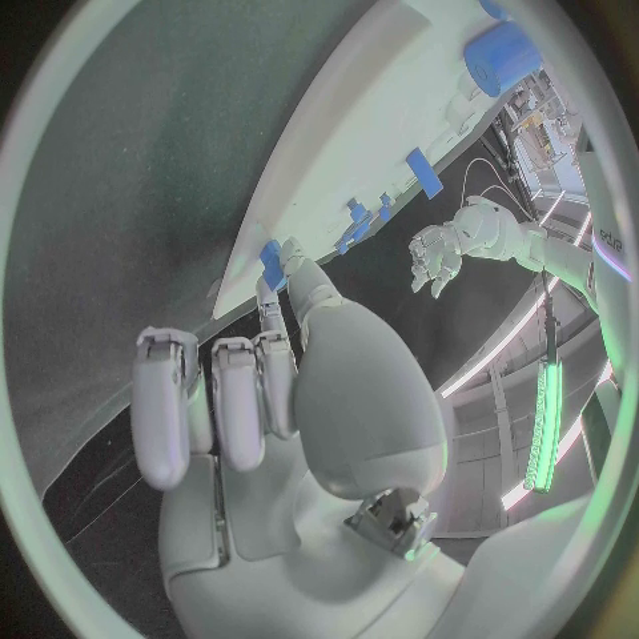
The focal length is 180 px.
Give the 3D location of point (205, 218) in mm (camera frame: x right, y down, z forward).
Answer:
(-50, -37, 69)

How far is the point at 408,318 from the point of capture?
1.111 m

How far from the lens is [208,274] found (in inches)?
4.22

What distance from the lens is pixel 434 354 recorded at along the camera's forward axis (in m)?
1.124

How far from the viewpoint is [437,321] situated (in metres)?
1.064

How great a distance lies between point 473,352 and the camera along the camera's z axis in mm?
1031

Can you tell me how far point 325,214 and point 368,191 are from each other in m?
0.052

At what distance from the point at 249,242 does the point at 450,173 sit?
0.930 metres

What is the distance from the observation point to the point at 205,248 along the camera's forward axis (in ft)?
0.278

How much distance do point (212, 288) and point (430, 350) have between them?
1370 millimetres

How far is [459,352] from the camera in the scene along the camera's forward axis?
1.065 m

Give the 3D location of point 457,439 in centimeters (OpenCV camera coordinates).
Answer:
(194.3, 131.7, 176.7)

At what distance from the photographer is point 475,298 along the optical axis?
947mm

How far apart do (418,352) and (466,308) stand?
1.422 feet

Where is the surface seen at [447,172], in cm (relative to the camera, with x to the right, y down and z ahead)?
(59.8, -52.6, 56.7)

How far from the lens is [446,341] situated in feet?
3.534
